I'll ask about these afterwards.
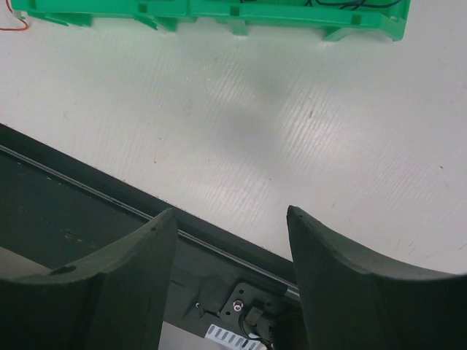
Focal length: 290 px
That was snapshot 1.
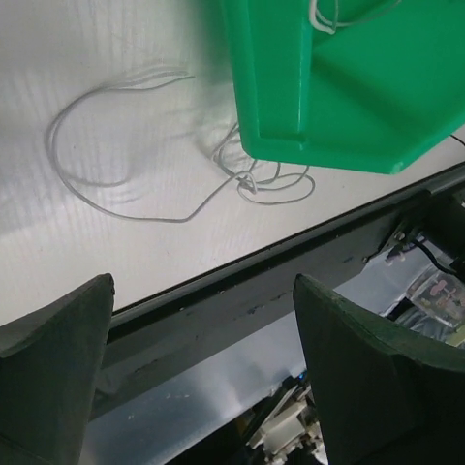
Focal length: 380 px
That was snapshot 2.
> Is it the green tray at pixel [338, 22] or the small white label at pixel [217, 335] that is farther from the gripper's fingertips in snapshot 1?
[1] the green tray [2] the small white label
2
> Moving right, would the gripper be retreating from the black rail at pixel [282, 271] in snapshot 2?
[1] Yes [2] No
2
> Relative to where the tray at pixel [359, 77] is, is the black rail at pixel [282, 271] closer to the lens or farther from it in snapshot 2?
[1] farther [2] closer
1
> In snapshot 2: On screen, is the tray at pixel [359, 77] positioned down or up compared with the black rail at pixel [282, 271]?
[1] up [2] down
1
